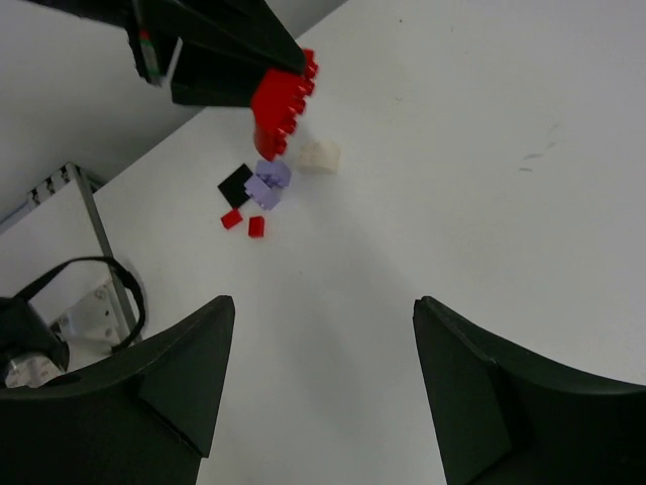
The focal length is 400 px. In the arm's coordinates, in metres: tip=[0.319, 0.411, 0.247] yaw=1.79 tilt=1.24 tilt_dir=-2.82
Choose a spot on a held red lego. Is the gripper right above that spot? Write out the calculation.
Held red lego: pixel (280, 107)
Spot straight below the gripper: (407, 363)
Gap right in the picture ~ -0.030 m
Gap up in the picture ~ 0.117 m
Picture right, in the arm's axes = (cos(yaw), sin(yaw)) = (cos(1.79), sin(1.79)) = (-0.217, 0.976)
Picture up, in the arm's axes = (-sin(yaw), cos(yaw)) = (-0.976, -0.217)
Move = gap right * picture right + gap up * picture up = -0.030 * (-0.217, 0.976) + 0.117 * (-0.976, -0.217) = (-0.108, -0.055) m
Target = tip + move = (0.319, 0.411) + (-0.108, -0.055) = (0.211, 0.356) m
Distance to move = sqrt((-0.108)**2 + (-0.055)**2) = 0.121 m
Lined up (within 0.02 m)? 0.121 >= 0.02, so no
